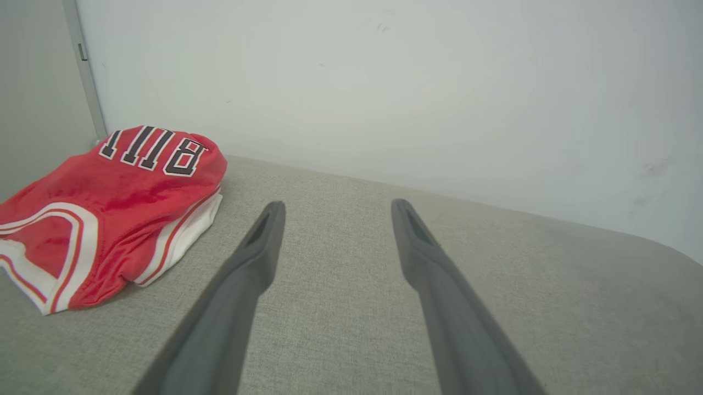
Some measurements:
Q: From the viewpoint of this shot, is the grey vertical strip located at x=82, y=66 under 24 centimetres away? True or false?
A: false
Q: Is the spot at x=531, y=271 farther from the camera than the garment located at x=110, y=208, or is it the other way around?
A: spot at x=531, y=271
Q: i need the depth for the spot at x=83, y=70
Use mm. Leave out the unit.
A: 593
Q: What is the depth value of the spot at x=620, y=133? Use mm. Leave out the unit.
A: 587
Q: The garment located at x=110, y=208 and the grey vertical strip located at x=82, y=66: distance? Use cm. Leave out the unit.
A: 58.9
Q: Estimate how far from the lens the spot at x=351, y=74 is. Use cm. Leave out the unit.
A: 57.8
